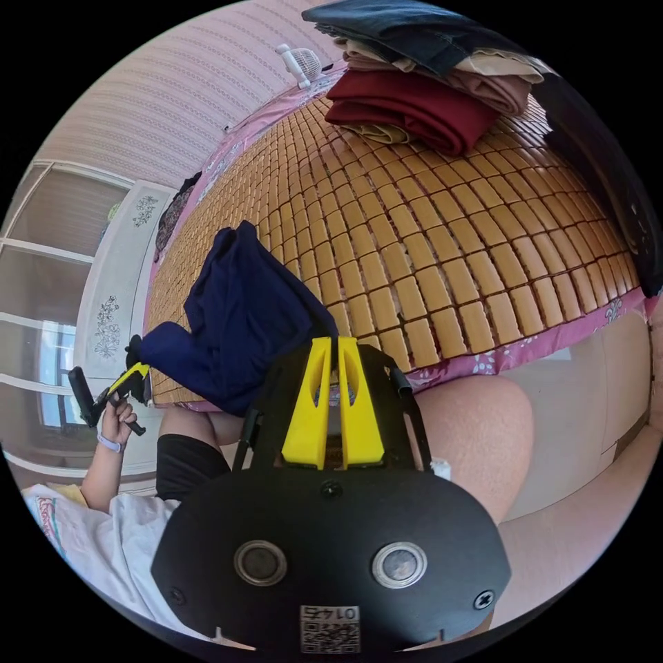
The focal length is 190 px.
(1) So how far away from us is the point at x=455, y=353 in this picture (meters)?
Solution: 0.138 meters.
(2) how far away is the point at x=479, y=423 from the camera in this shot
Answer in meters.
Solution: 0.108 meters.
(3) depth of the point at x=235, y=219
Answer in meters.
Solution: 0.360 meters.
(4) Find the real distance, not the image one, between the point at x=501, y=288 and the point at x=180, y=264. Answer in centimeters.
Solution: 86.3 centimeters.
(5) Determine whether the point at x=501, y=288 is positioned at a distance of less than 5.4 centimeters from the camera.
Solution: No.
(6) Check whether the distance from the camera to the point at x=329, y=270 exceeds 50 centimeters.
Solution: No.
